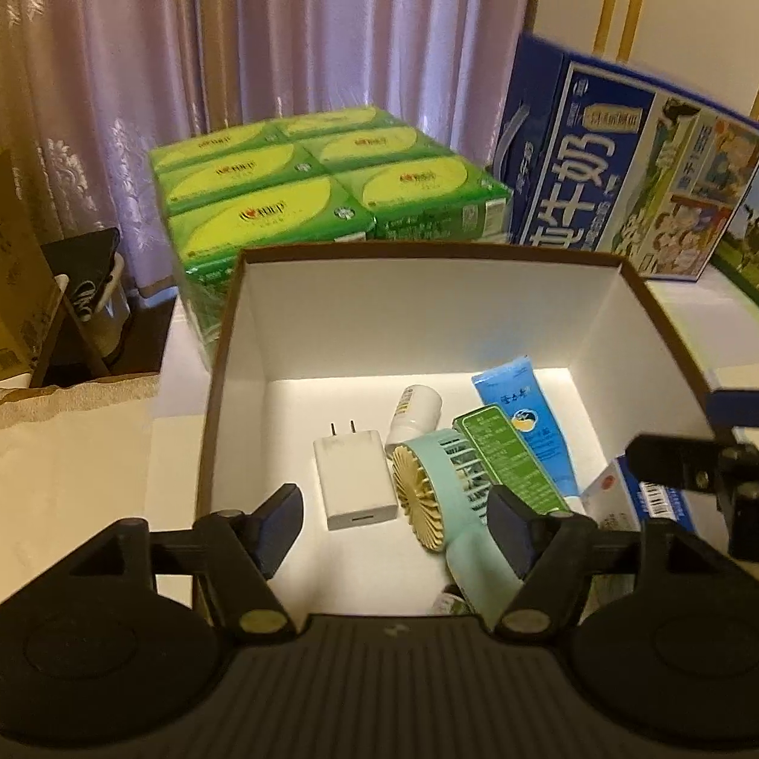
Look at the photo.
If the camera image were flipped horizontally, on which side of the white plug adapter would the blue tube appear, right or left?
1. right 2. left
2
To tow the blue tube over to the white plug adapter, which way should the robot drag it, right or left?
1. left 2. right
1
Is the blue milk carton box at column 612, row 159 neither right of the centre nor in the exact middle of the photo?
1. no 2. yes
1
Of the right or left border of the picture, which does the blue milk carton box at column 612, row 159 sit nearer to?
1. left 2. right
2
